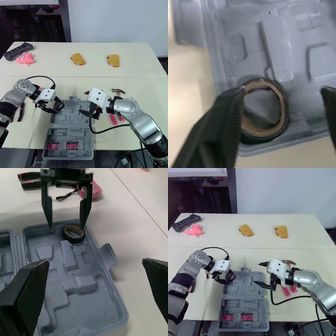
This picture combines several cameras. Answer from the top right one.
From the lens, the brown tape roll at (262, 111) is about 122 millimetres away.
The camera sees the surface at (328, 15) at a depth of 136 millimetres.
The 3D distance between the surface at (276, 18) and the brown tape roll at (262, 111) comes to 78 millimetres.
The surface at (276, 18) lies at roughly 138 millimetres from the camera.
